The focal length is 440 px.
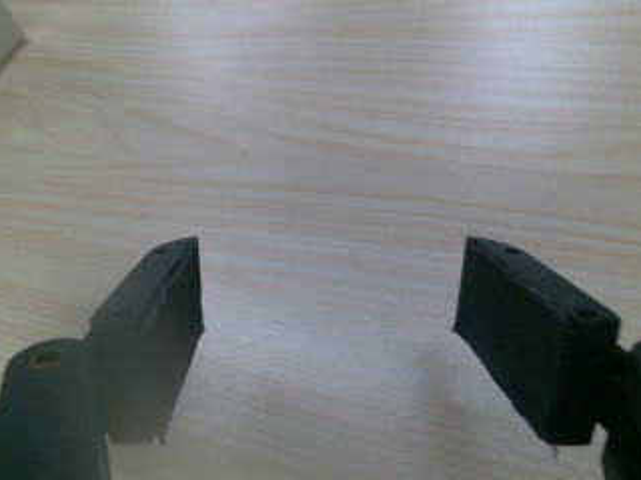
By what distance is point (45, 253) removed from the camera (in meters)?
0.163

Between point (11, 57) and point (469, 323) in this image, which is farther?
point (11, 57)

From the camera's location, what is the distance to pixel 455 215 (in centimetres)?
15.9

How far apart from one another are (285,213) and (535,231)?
0.088 metres

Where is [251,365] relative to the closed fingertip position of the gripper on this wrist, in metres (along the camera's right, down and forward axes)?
(-0.023, 0.031, 0.023)

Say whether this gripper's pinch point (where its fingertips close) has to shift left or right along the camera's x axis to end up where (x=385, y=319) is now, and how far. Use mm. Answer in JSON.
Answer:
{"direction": "right", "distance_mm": 19}

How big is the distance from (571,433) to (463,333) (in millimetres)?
30

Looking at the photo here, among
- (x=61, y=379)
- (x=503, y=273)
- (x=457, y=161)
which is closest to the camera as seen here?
(x=61, y=379)

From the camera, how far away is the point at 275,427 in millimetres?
126

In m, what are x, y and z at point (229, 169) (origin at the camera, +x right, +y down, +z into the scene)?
(-0.038, -0.029, 0.177)

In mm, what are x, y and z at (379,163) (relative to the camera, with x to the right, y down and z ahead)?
(23, -30, 173)

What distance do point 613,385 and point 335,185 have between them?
11.6 cm

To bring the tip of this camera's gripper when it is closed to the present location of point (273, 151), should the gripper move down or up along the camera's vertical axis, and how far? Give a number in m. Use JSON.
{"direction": "up", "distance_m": 0.046}

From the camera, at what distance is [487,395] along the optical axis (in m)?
0.128

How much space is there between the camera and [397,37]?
0.211m

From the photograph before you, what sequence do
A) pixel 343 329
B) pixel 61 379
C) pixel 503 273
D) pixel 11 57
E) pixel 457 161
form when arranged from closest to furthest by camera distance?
pixel 61 379 < pixel 503 273 < pixel 343 329 < pixel 457 161 < pixel 11 57

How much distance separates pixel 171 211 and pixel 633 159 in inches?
6.86

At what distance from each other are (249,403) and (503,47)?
18.6 cm

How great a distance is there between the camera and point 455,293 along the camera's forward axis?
14.4cm

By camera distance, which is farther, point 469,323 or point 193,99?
point 193,99

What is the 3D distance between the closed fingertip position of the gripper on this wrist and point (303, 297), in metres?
0.036

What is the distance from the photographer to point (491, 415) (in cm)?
12.5

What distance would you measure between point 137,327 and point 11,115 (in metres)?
0.204

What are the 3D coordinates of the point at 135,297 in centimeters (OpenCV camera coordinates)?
(-3.2, 1.0, 7.2)

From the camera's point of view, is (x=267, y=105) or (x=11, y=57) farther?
(x=11, y=57)

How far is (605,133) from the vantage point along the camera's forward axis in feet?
0.566

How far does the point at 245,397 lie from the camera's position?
0.431 feet
